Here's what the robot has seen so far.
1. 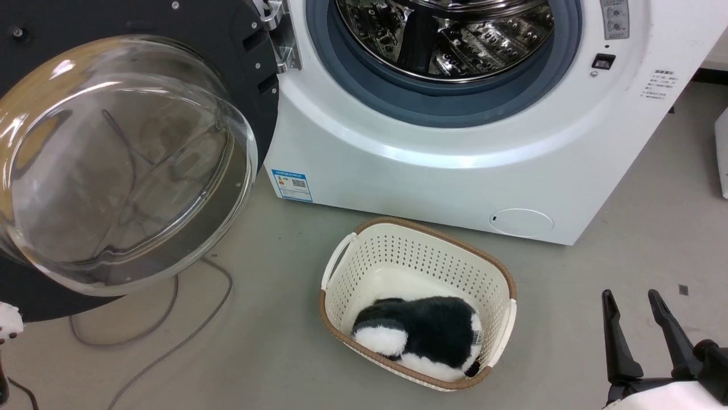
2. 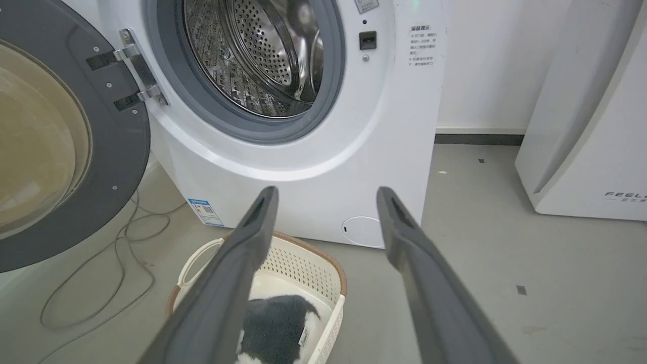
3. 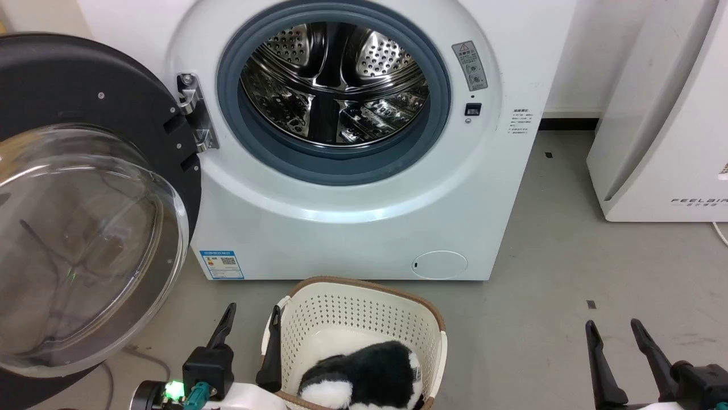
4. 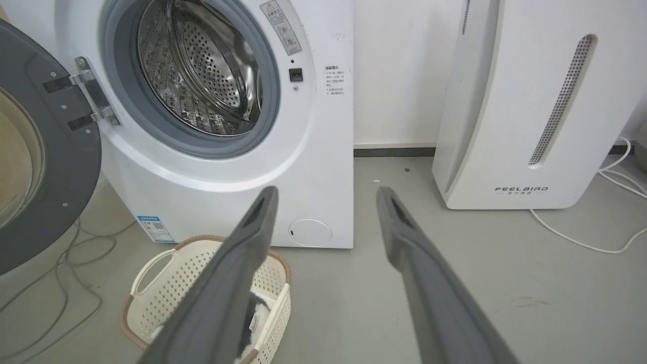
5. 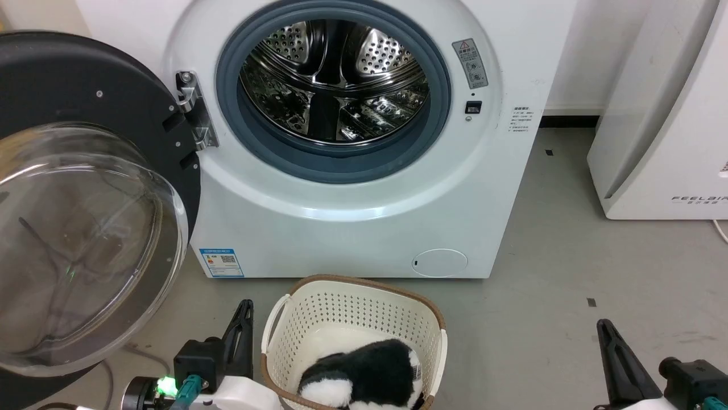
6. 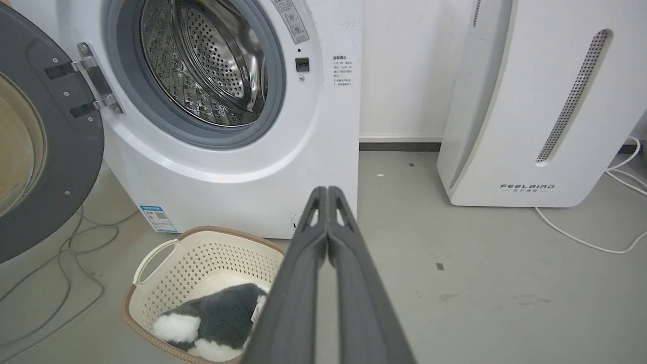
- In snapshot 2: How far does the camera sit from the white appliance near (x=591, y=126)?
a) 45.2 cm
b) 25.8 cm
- a) 45.2 cm
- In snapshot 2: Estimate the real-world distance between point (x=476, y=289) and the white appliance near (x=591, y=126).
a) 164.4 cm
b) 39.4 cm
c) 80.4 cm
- b) 39.4 cm
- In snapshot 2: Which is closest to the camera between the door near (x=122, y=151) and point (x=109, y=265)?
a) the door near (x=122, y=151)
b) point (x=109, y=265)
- a) the door near (x=122, y=151)
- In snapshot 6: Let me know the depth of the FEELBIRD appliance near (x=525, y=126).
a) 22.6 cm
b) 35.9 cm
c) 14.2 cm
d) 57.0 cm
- d) 57.0 cm
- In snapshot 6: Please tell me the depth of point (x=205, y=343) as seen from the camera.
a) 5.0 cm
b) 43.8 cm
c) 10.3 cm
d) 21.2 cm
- b) 43.8 cm
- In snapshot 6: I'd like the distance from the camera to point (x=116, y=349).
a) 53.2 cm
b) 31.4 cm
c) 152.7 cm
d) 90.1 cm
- a) 53.2 cm
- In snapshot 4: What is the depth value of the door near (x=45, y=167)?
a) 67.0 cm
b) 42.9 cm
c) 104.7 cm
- b) 42.9 cm
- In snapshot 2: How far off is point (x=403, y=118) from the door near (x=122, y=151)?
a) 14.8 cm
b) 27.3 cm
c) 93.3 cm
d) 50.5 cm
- d) 50.5 cm
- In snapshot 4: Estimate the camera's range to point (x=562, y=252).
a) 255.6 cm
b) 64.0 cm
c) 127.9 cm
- b) 64.0 cm
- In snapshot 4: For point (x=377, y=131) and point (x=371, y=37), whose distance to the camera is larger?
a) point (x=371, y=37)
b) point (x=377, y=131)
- b) point (x=377, y=131)
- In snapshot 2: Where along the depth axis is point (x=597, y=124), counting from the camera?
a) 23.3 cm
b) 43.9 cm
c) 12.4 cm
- b) 43.9 cm
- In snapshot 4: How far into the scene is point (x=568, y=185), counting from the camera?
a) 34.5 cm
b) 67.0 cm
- b) 67.0 cm
